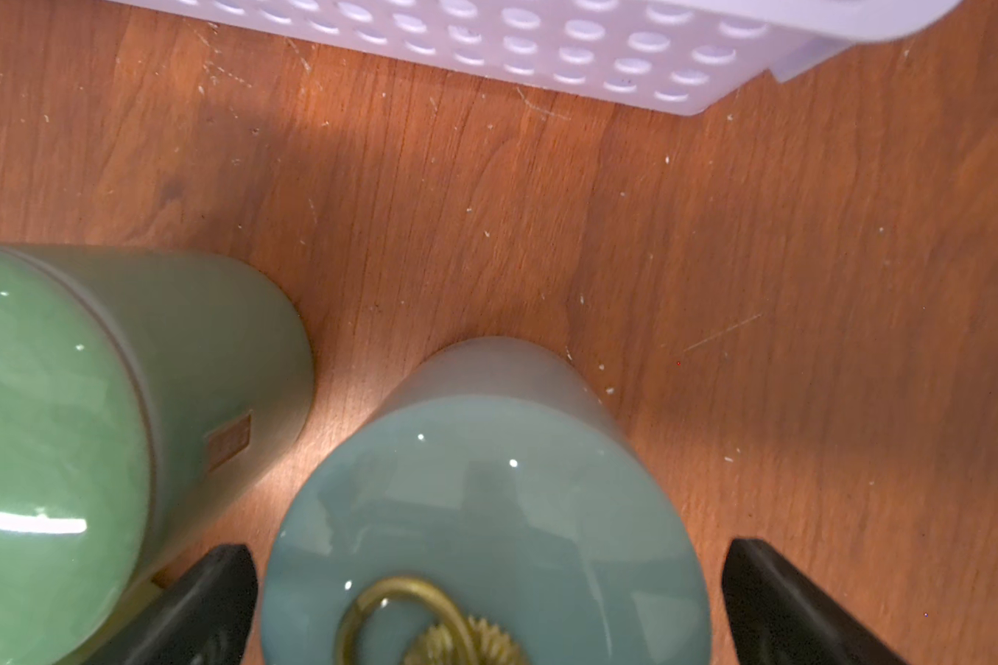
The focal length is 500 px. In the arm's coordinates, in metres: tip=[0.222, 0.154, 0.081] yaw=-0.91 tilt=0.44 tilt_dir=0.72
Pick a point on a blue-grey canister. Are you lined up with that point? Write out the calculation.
Blue-grey canister: pixel (481, 509)
Spot straight below the gripper: (498, 575)
Gap right in the image: about -0.003 m
Gap up in the image: about 0.019 m
Image right, in the arm's axes = (cos(yaw), sin(yaw)) = (cos(-0.91), sin(-0.91)) = (0.614, -0.790)
Image up, in the arm's axes = (-sin(yaw), cos(yaw)) = (0.790, 0.614)
Move = gap right * image right + gap up * image up = -0.003 * (0.614, -0.790) + 0.019 * (0.790, 0.614) = (0.013, 0.014) m
Target = tip + move = (0.222, 0.154) + (0.013, 0.014) = (0.235, 0.168) m
Length of the move = sqrt(0.013^2 + 0.014^2) = 0.019 m
Lined up (within 0.02 m)? 0.019 < 0.02, so yes
